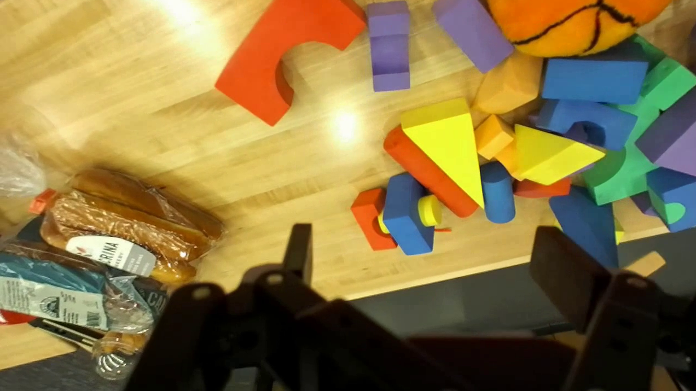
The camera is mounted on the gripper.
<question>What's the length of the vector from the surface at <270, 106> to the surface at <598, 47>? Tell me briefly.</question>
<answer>About 0.302 metres apart.</answer>
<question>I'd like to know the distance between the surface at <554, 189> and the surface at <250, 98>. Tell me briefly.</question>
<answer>Approximately 0.363 metres.</answer>
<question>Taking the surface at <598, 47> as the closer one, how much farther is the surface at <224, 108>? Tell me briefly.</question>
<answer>Around 0.154 metres deeper.</answer>
